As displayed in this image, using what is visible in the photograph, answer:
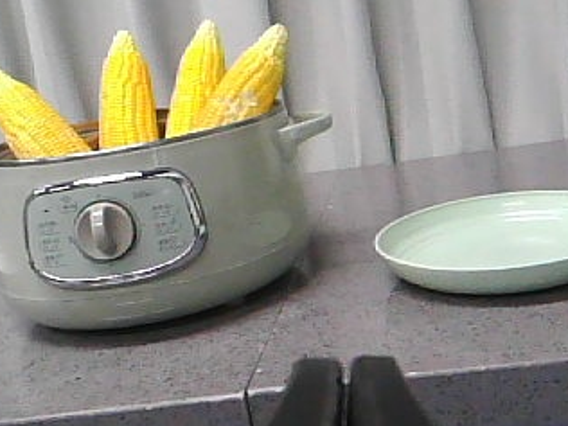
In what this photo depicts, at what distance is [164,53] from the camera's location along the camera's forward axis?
1.139 m

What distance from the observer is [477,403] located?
1.662 ft

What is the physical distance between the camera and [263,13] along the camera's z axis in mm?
1098

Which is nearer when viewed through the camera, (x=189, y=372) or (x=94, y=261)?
(x=189, y=372)

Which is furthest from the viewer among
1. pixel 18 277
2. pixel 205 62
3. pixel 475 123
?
pixel 475 123

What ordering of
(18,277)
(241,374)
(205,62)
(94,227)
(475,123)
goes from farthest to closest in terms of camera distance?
(475,123), (205,62), (18,277), (94,227), (241,374)

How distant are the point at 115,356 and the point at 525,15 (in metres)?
0.701

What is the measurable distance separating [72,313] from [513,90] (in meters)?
0.673

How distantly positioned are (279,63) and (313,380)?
2.065 ft

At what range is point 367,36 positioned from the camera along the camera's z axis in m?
1.090

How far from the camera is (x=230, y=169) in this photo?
635 millimetres

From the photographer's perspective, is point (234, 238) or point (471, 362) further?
point (234, 238)

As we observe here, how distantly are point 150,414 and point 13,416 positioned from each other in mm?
87

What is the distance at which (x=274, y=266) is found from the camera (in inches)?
26.29

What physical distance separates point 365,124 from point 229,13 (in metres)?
0.218

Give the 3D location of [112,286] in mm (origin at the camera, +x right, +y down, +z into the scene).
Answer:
(-115, 50, 617)

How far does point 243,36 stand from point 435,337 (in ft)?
2.116

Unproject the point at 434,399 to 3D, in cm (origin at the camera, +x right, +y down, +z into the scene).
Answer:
(8.6, 10.7, 51.0)

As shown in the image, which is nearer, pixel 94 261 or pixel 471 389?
pixel 471 389

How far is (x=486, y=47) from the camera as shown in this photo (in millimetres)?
1091

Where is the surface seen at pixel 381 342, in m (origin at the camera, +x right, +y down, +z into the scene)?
(0.062, 0.082, 0.561)

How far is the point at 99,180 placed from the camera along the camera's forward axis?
607mm

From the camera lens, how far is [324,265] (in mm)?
741
